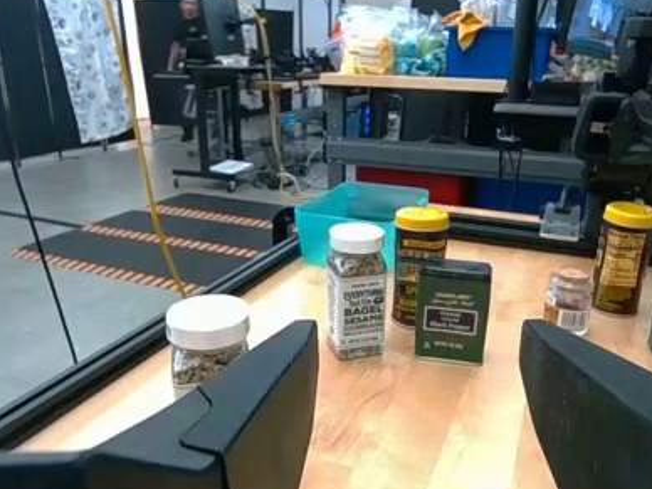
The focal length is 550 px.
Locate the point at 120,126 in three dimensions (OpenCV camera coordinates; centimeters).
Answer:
(-205.3, -117.9, 564.7)

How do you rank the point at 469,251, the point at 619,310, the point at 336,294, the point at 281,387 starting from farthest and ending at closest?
the point at 469,251, the point at 619,310, the point at 336,294, the point at 281,387

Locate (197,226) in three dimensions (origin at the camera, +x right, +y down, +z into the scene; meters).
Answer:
(-0.727, -0.104, 3.181)

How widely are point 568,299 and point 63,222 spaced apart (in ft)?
10.960

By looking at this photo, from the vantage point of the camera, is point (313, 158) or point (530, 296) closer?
point (530, 296)

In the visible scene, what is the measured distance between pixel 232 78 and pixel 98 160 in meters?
1.462

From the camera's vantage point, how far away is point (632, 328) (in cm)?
50.9

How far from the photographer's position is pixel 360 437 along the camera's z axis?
1.237 feet

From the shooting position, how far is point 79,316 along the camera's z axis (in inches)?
88.62

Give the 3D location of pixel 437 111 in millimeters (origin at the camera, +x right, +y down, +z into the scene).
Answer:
(495, -583, 2379)

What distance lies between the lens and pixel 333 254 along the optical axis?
47.0 centimetres

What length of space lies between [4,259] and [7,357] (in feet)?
3.295

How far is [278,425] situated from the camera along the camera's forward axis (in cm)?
7.8

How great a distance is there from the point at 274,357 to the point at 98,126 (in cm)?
593.0

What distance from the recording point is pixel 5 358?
1.967 meters

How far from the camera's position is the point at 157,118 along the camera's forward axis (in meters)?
5.282

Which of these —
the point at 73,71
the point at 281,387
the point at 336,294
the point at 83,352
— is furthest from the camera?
the point at 73,71

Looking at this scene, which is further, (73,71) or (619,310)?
(73,71)

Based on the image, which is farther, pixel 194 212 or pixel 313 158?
pixel 313 158

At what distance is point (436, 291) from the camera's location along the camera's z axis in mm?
467

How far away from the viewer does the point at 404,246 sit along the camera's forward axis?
1.690 feet

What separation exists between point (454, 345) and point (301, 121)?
4304 mm

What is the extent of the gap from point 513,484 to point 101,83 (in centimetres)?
585.3
